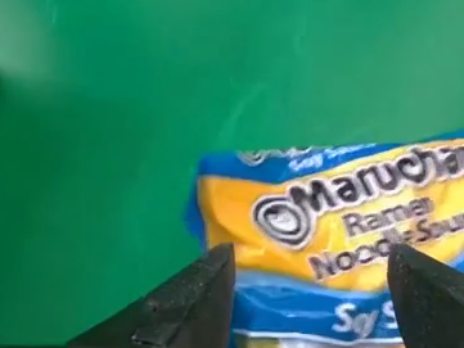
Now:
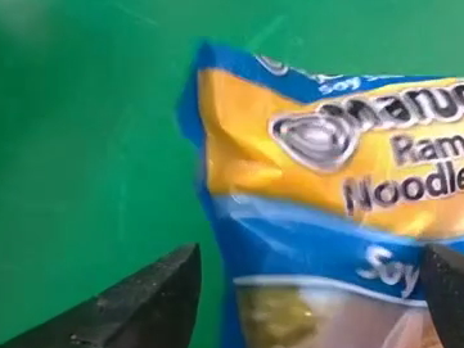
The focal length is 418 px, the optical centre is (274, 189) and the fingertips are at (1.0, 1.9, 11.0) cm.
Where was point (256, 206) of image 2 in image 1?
[246, 277]
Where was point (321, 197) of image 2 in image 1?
[294, 268]
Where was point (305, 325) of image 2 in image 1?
out of view
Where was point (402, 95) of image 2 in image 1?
[354, 175]
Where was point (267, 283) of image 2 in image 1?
[256, 336]
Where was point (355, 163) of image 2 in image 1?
[317, 240]
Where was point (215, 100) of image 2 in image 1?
[210, 200]
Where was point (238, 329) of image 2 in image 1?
out of view
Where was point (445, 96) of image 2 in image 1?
[388, 172]
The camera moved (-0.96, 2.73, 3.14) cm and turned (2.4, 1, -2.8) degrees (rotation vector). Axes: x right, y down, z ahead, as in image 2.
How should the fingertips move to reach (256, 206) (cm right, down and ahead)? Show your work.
Match in image 1: (246, 277)
Lens distortion: small
Corrected for the turn = (246, 277) rotated by (-2.4, -1, 2.8) degrees = (234, 294)
Shift in y = 294 - 206 = 88 px
Pixels from centre = 294 - 189 = 105 px
Depth = (focal length · move down - pixels from centre · move ahead) / shift = (418 · 2.73 - 105 · 3.14) / 88 = (1141.14 - 329.7) / 88 = 811.44 / 88 = 9.2 cm
Right of the camera = (x - centre x) · depth / focal length = (256 - 274) · 9.2 / 418 = -0.4 cm
Down from the camera = (y - centre y) · depth / focal length = (206 - 189) · 9.2 / 418 = 0.4 cm
From the fingertips = (right, down, depth) - fingertips = (-0.4, 0.4, 9.2) - (1.0, 1.9, 11.0) = (-1.4, -1.5, -1.8) cm
Is that point where the fingertips would close? no
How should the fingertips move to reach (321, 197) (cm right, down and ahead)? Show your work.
Match in image 1: (294, 268)
Lens distortion: small
Corrected for the turn = (294, 268) rotated by (-2.4, -1, 2.8) degrees = (282, 287)
Shift in y = 287 - 197 = 90 px
Pixels from centre = 287 - 189 = 98 px
Depth = (focal length · move down - pixels from centre · move ahead) / shift = (418 · 2.73 - 98 · 3.14) / 90 = (1141.14 - 307.72) / 90 = 833.42 / 90 = 9.3 cm
Right of the camera = (x - centre x) · depth / focal length = (321 - 274) · 9.3 / 418 = 1.0 cm
Down from the camera = (y - centre y) · depth / focal length = (197 - 189) · 9.3 / 418 = 0.2 cm
From the fingertips = (right, down, depth) - fingertips = (1.0, 0.2, 9.3) - (1.0, 1.9, 11.0) = (0.0, -1.7, -1.7) cm
Is that point where the fingertips would close? no
